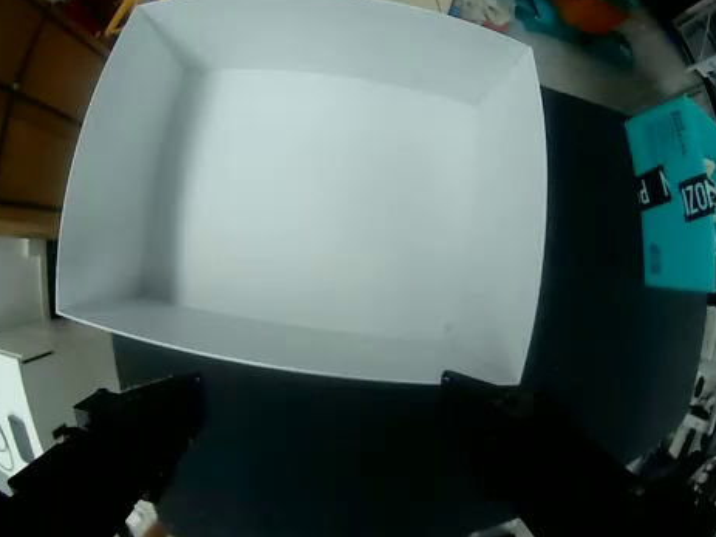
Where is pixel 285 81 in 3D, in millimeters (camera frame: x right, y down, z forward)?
(-79, -217, 327)

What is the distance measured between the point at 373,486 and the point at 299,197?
367mm

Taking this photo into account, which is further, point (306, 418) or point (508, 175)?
point (306, 418)

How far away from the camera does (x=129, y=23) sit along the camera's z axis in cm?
17.6

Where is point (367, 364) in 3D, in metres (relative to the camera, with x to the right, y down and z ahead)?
(0.008, 0.073, 0.244)

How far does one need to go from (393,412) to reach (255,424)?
0.16 m

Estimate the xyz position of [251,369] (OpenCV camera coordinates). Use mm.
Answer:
(-115, 112, 335)

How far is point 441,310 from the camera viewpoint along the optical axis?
35.5cm

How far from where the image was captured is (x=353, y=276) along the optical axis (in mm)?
342

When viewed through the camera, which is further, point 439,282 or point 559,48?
point 559,48

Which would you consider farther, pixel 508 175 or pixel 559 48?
pixel 559 48

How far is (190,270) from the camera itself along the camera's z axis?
0.32 metres

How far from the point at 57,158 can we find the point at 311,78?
3.596 feet

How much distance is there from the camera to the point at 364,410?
13.78 inches

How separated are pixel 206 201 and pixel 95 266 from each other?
0.461 ft

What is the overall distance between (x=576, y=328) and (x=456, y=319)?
0.670 feet

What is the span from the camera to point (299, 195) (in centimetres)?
33.4

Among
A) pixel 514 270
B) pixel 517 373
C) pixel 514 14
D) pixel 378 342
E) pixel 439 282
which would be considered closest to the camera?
pixel 517 373

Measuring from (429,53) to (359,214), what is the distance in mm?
186

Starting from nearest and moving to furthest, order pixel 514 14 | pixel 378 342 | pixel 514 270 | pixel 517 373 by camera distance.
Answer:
pixel 517 373
pixel 514 270
pixel 378 342
pixel 514 14

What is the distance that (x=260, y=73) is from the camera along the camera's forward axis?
0.32m

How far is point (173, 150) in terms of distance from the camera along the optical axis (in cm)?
31.5

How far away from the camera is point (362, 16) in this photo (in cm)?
22.4
